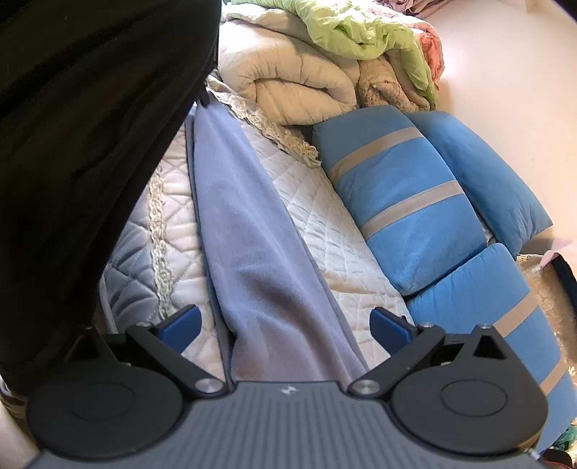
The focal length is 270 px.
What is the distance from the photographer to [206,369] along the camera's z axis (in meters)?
0.16

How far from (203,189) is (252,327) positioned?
151 mm

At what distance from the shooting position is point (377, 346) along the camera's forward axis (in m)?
0.38

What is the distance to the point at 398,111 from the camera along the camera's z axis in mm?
770

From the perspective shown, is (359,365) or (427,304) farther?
(427,304)

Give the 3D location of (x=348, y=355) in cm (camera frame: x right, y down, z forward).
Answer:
(5.8, 10.5, 23.4)

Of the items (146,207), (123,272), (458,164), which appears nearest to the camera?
(123,272)

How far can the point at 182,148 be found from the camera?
1.013ft

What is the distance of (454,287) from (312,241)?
39.7 cm

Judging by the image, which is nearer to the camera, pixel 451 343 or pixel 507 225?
pixel 451 343

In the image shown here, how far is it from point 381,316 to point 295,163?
0.60m

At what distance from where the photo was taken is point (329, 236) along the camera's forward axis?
50.8cm

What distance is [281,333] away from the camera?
197mm

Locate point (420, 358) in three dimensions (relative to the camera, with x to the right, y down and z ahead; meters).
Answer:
(0.039, 0.033, 0.067)

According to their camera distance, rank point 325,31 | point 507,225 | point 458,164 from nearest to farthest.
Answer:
point 325,31 < point 507,225 < point 458,164

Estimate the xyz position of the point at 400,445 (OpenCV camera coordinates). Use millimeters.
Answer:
(22, 38, 37)

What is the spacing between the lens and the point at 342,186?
2.479 feet

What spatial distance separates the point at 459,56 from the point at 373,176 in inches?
41.68

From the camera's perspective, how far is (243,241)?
236 mm

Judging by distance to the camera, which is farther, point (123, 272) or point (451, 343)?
point (123, 272)

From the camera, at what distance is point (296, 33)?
0.58 m

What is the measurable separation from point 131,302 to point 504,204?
883 millimetres

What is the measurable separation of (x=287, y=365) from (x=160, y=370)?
0.14 m
